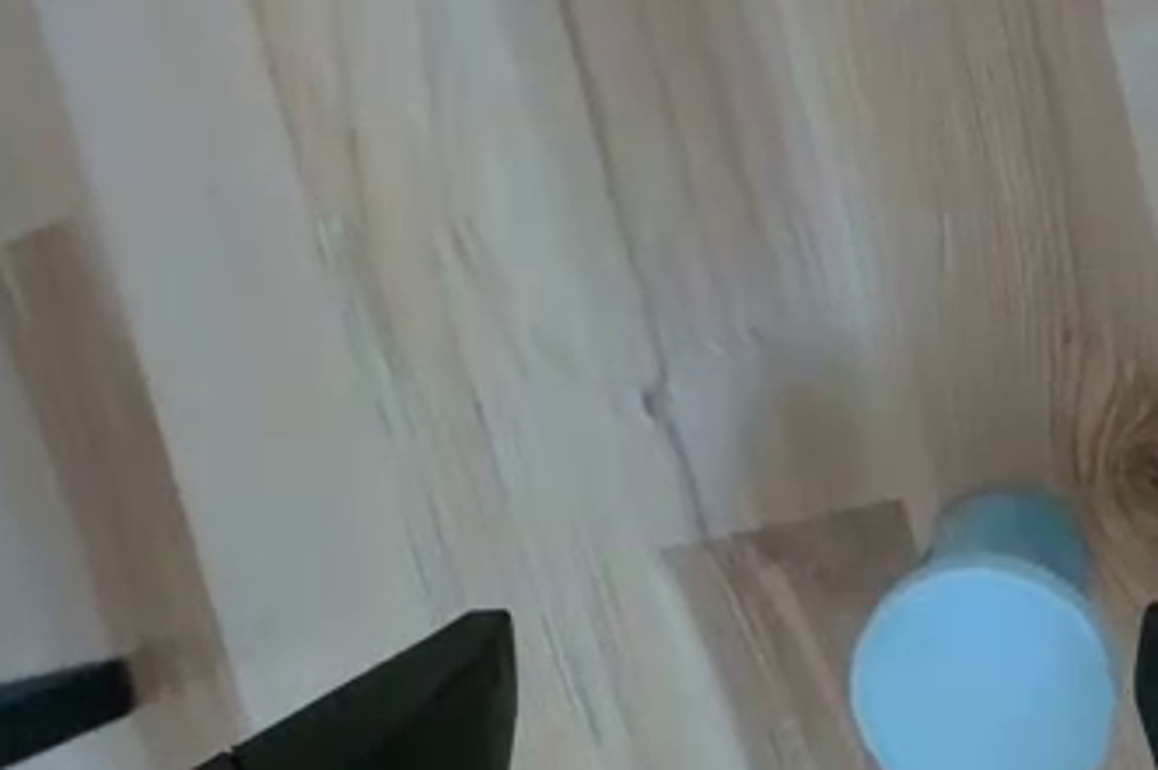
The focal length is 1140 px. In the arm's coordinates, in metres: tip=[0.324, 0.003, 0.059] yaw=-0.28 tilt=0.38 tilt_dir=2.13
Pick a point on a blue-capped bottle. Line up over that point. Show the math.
Blue-capped bottle: pixel (988, 684)
Spot straight below the gripper: (839, 644)
Offset right in the image ≈ 0.014 m
Offset up in the image ≈ -0.003 m
Image right, in the arm's axes = (cos(yaw), sin(yaw)) = (cos(-0.28), sin(-0.28)) = (0.961, -0.276)
Image up, in the arm's axes = (-sin(yaw), cos(yaw)) = (0.276, 0.961)
Move = offset right · image right + offset up · image up = 0.014 · (0.961, -0.276) + (-0.003) · (0.276, 0.961) = (0.013, -0.007) m
New position = tip + move = (0.324, 0.003) + (0.013, -0.007) = (0.337, -0.004) m
Length of the move = √(0.013² + (-0.007)²) = 0.015 m
Already lined up (within 0.02 m)? 0.015 < 0.02, so yes
